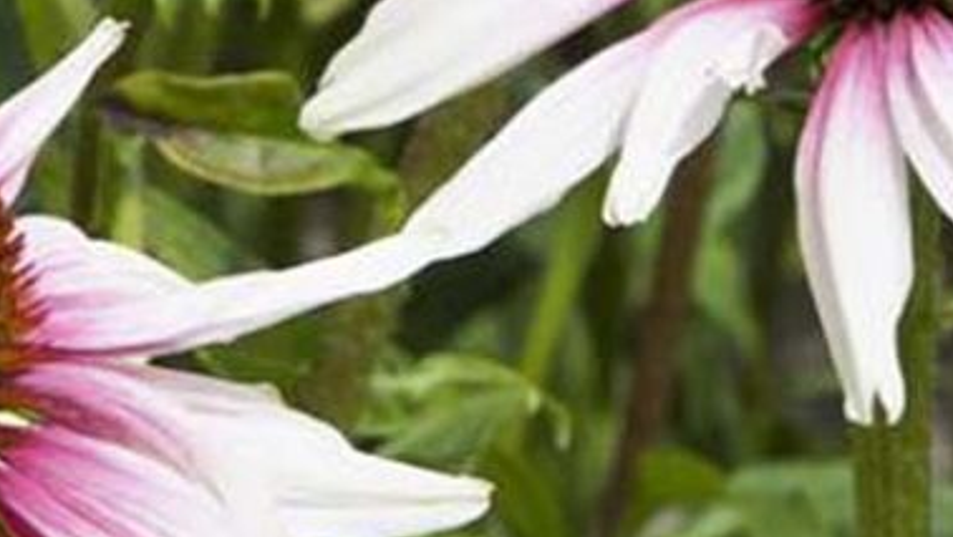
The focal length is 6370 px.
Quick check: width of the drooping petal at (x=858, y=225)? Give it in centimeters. About 0.9 centimeters.
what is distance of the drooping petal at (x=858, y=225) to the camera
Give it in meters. About 0.510 meters.
